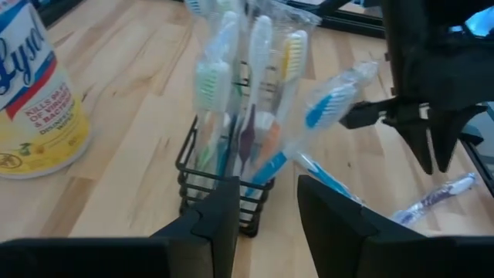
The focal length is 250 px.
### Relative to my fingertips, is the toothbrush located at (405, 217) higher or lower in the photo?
lower

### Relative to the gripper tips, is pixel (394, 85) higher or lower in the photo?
higher

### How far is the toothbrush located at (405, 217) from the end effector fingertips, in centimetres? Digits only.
26.2

